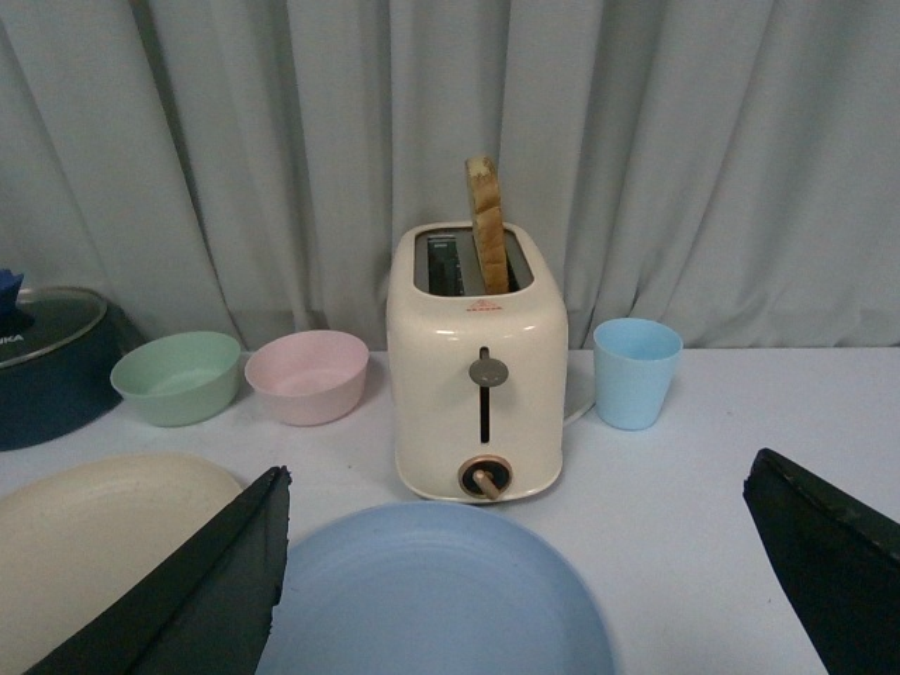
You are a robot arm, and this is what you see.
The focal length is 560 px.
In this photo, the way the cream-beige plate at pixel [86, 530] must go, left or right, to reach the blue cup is right.
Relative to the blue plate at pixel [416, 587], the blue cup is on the right in the image.
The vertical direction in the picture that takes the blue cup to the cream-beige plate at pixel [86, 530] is down.
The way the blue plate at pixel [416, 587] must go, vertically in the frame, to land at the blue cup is up.
